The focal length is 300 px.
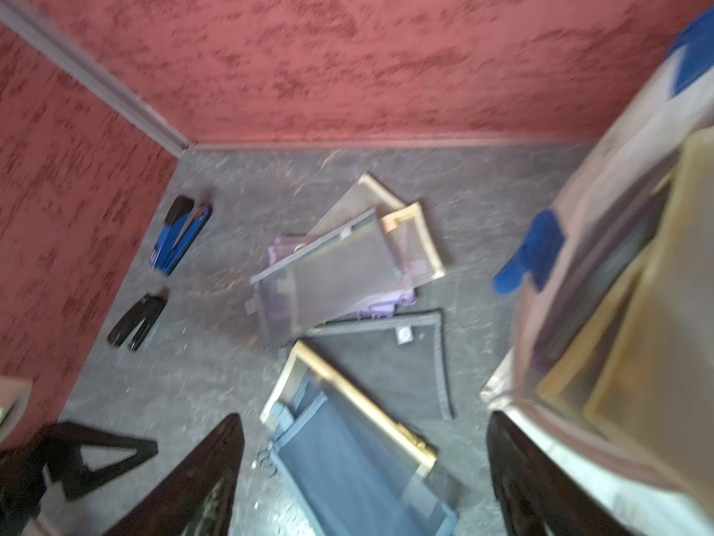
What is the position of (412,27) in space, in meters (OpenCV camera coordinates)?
(0.066, -0.263, 0.349)

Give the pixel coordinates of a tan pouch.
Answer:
(700, 278)

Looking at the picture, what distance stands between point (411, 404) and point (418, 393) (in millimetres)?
16

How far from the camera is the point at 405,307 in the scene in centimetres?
41.8

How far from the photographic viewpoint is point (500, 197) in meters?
0.418

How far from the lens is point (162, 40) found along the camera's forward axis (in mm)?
485

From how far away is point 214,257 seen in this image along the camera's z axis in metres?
0.587

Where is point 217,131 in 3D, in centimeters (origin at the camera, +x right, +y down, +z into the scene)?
(-32.4, -29.7, 69.7)

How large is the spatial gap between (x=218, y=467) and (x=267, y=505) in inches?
16.00

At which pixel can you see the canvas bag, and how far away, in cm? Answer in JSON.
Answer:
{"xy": [631, 139], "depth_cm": 18.4}

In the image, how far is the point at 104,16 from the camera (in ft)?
1.558

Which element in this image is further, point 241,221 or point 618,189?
point 241,221

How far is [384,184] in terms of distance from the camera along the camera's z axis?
1.630 feet

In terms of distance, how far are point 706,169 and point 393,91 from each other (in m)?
0.353

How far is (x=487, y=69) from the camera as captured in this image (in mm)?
370

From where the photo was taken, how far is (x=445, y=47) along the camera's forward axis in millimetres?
360

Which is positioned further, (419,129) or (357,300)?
(419,129)

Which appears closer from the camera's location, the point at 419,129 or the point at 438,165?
the point at 438,165

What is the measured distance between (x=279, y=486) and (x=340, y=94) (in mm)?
540
